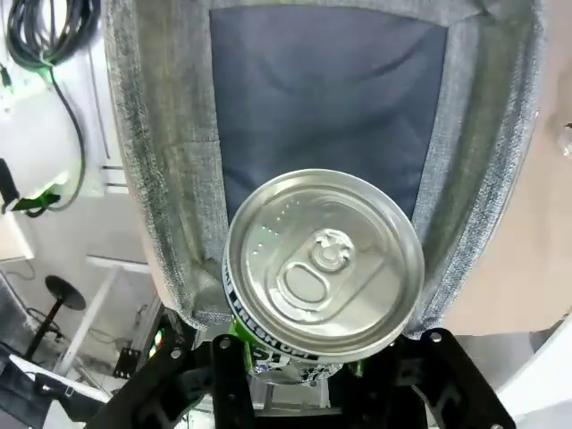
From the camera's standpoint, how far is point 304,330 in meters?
0.087

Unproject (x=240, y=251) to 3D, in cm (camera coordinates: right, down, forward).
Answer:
(-1.3, 0.9, 9.4)

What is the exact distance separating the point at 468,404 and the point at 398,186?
19.6cm

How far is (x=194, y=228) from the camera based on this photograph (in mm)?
265

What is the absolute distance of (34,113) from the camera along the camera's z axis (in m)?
0.311

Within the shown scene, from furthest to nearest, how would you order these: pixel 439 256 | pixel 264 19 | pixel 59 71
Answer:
pixel 59 71 → pixel 439 256 → pixel 264 19

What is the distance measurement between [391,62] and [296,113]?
0.249ft

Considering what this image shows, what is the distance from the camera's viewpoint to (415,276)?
0.092m

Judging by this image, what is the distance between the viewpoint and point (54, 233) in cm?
119.2

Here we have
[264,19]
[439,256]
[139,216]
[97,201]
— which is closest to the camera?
[264,19]

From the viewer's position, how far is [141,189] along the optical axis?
19.8 cm

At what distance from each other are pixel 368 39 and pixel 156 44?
13.7cm

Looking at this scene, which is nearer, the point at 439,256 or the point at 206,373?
the point at 206,373

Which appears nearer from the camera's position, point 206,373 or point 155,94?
point 206,373

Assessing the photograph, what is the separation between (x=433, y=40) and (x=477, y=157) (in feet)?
0.272

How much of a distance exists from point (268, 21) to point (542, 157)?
25.1 cm

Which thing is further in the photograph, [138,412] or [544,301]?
[544,301]

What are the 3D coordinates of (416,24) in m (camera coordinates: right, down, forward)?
(0.083, -0.126, 0.171)

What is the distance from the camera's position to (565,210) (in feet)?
0.805

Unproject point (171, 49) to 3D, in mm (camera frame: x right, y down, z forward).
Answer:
(-80, -118, 193)

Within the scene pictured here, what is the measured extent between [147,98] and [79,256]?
138.1cm

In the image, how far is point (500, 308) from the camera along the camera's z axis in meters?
0.338

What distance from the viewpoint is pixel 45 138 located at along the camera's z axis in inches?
13.09
